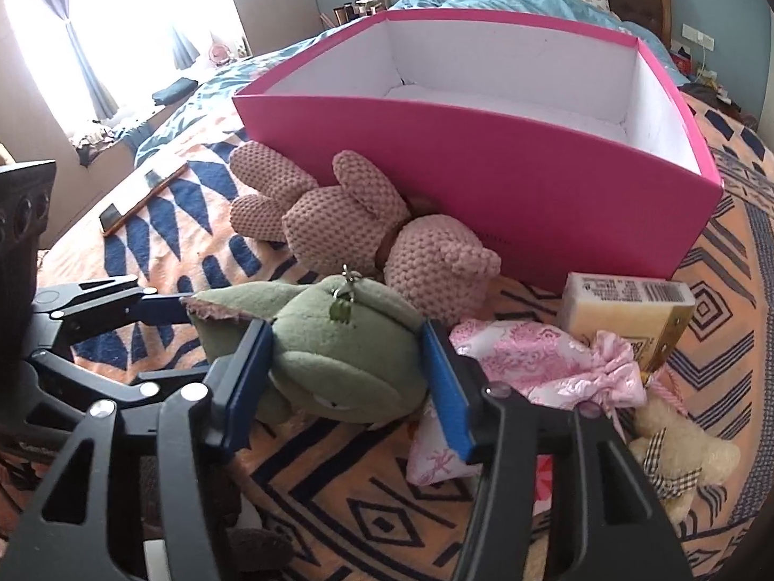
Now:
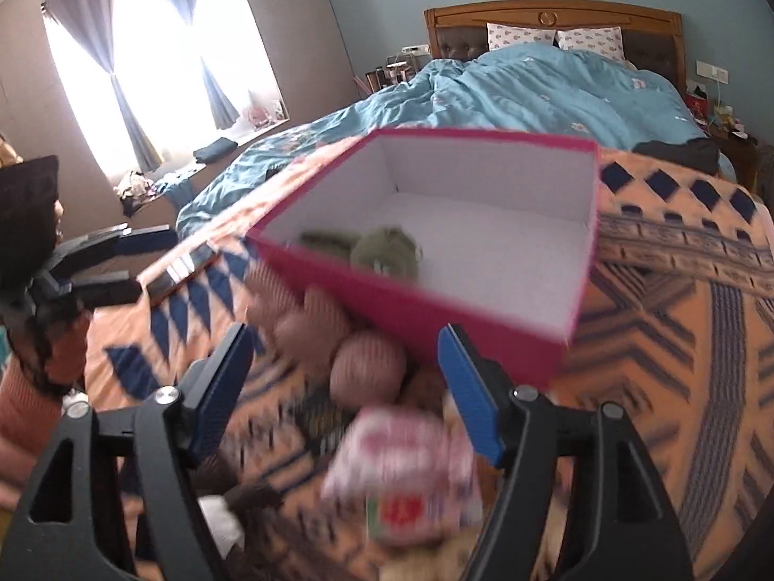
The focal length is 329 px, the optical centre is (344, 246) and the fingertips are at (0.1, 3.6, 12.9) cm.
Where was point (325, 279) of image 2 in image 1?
[358, 128]
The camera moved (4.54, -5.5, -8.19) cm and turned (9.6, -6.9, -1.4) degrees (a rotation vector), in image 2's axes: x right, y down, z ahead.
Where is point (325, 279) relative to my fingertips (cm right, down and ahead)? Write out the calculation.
Match in image 1: (358, 128)
Lens distortion: small
Without the rotation = (358, 128) rotated by (-9.6, 6.9, 1.4) degrees = (399, 187)
Disparity in y = 187 - 279 = -92 px
Pixels from centre = 187 - 246 = -59 px
Depth = (focal length × move down - pixels from centre × move ahead) / disparity = (329 × (-5.5) - (-59) × (-8.19)) / (-92) = (-1809.5 - 483.21) / (-92) = -2292.71 / (-92) = 24.9 cm
Right of the camera = (x - centre x) × depth / focal length = (325 - 344) × 24.9 / 329 = -1.4 cm
Down from the camera = (y - centre y) × depth / focal length = (279 - 246) × 24.9 / 329 = 2.5 cm
From the fingertips = (right, down, depth) - fingertips = (-1.4, 2.5, 24.9) - (0.1, 3.6, 12.9) = (-1.5, -1.1, 12.0) cm
Would closing now pinch that exact spot? no
